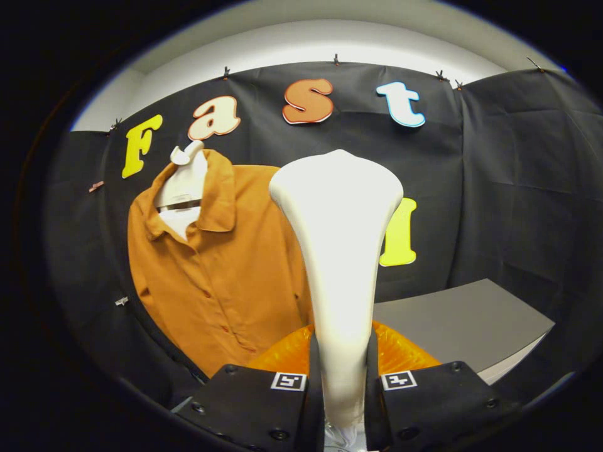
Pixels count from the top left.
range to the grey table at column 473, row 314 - 295 mm
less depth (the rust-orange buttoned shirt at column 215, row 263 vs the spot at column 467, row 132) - The rust-orange buttoned shirt at column 215, row 263
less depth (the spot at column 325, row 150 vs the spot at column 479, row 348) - The spot at column 479, row 348
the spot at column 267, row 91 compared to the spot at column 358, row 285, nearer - The spot at column 358, row 285
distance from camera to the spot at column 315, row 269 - 115 mm
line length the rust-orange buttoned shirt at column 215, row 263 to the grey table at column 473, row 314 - 548 mm
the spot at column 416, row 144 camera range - 674 mm
